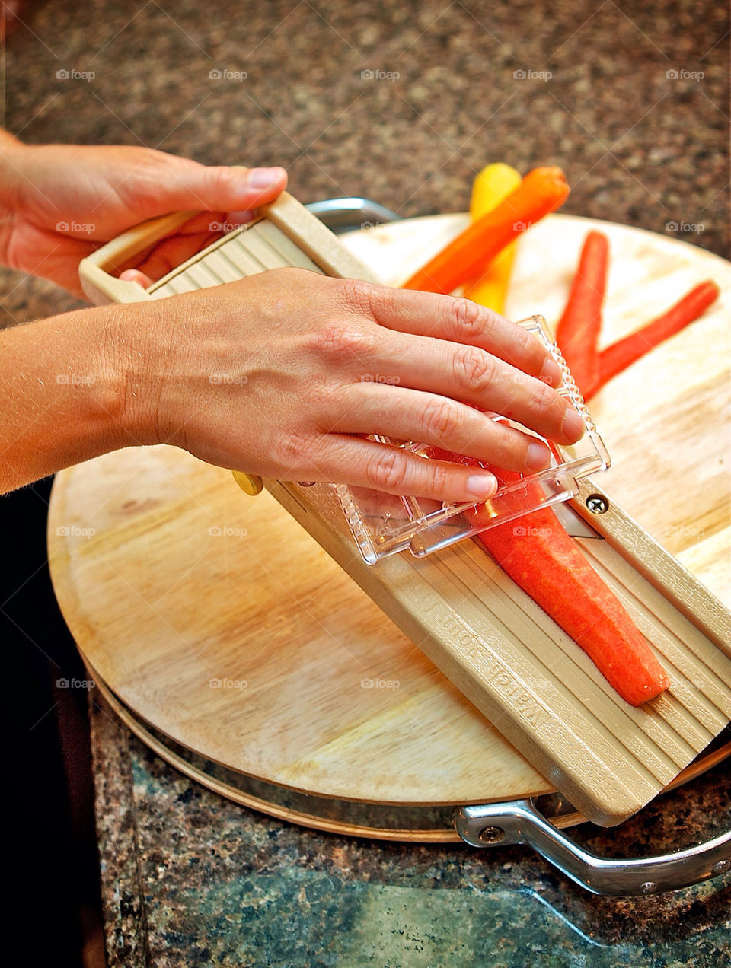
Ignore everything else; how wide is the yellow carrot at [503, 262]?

about 23mm

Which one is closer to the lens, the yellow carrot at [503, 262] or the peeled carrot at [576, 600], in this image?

the peeled carrot

